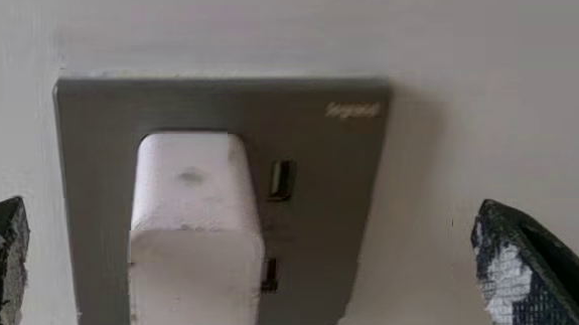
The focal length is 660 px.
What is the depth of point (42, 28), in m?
0.162
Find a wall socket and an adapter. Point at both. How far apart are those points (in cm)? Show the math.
Wall socket: at (345, 178), depth: about 17.9 cm
Adapter: at (196, 279), depth: about 13.9 cm
Offset in the image plane: about 4.8 cm
Depth offset = 17.9 - 13.9 = 4.0 cm
Distance = sqrt(offset in the image plane^2 + depth offset^2) = sqrt(4.8^2 + 4.0^2) = 6.2 cm
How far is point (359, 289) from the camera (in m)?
0.214
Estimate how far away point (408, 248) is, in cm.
20.4
